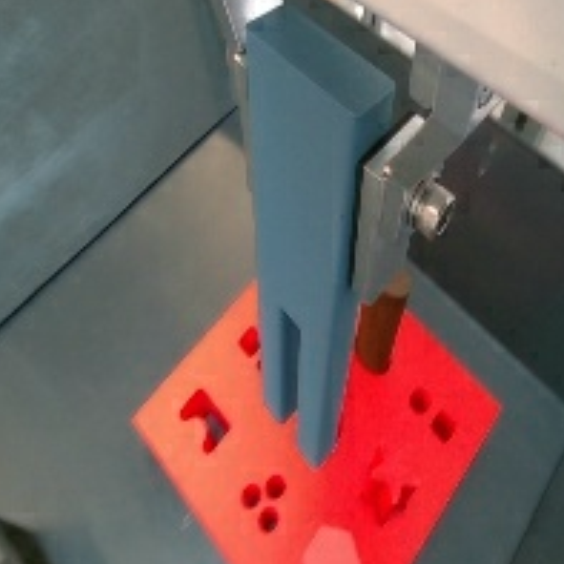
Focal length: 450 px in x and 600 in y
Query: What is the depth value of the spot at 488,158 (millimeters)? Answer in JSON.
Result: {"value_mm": 399}
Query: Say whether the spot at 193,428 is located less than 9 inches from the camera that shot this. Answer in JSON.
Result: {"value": false}
